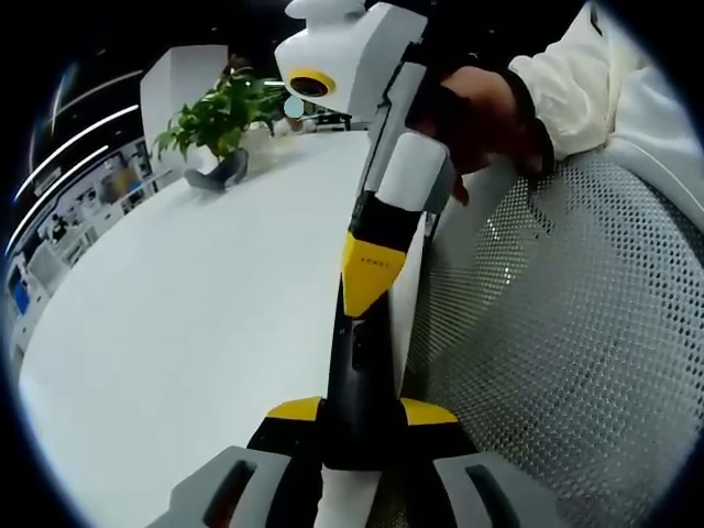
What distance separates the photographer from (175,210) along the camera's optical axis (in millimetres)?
404

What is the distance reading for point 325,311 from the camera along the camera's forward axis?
0.177 m

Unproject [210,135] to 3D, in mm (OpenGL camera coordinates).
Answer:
(-390, 374, -405)

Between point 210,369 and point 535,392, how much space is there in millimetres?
199

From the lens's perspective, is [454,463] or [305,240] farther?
[305,240]

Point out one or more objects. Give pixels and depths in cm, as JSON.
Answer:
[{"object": "black remote", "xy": [361, 363], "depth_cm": 11.7}, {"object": "white table", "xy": [198, 330], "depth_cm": 16.0}]

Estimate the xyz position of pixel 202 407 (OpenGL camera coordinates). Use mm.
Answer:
(-109, -85, -112)

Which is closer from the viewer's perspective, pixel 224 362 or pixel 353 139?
pixel 224 362

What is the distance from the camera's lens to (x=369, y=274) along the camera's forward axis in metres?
0.103

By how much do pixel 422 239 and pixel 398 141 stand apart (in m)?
0.185

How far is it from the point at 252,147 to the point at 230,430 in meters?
0.618

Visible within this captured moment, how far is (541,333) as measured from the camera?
8.5cm

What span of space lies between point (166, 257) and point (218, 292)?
0.541 ft

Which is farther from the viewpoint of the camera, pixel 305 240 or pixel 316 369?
pixel 305 240

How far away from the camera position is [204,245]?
263 millimetres

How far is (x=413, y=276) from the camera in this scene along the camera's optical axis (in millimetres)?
203

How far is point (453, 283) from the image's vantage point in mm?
168

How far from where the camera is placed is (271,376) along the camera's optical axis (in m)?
0.135
